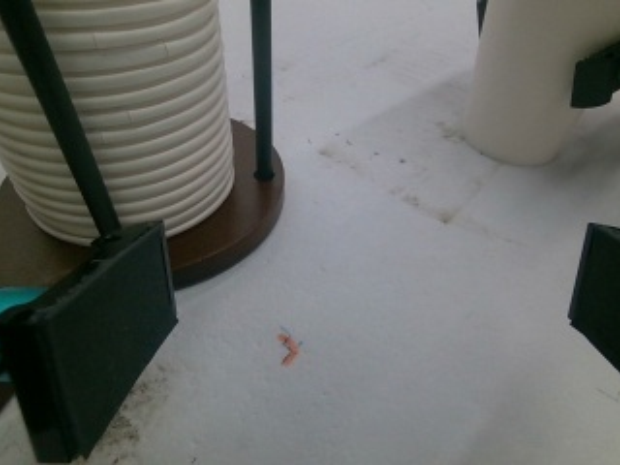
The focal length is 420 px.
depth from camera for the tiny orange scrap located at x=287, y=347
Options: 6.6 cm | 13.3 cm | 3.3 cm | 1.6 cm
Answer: 13.3 cm
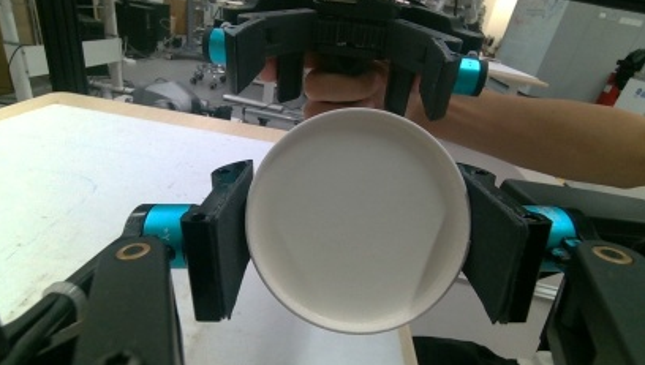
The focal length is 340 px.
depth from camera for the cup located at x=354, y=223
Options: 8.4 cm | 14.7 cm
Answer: 8.4 cm
